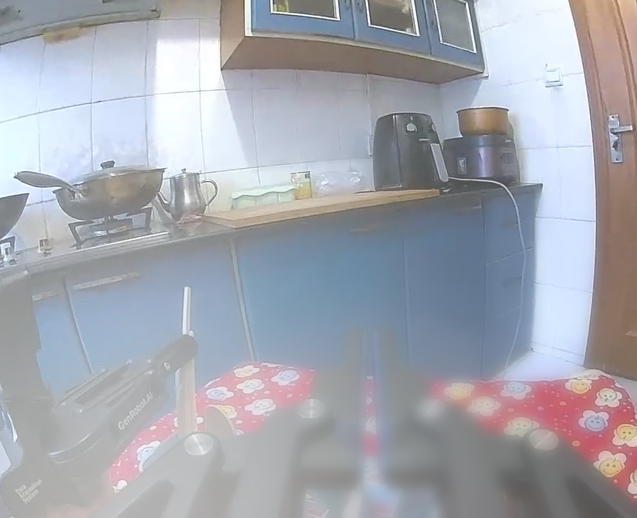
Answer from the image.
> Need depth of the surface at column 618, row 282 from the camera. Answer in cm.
about 103.3 centimeters
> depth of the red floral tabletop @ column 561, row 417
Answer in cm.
about 31.4 centimeters
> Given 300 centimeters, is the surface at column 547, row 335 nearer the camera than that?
yes
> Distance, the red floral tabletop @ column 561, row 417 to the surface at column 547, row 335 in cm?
about 132.1 centimeters
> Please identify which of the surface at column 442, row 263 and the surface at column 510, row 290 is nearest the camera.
the surface at column 442, row 263
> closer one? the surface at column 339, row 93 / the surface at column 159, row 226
the surface at column 159, row 226
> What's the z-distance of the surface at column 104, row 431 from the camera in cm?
about 13.7 centimeters
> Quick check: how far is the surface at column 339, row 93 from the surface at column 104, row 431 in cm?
about 147.1 centimeters
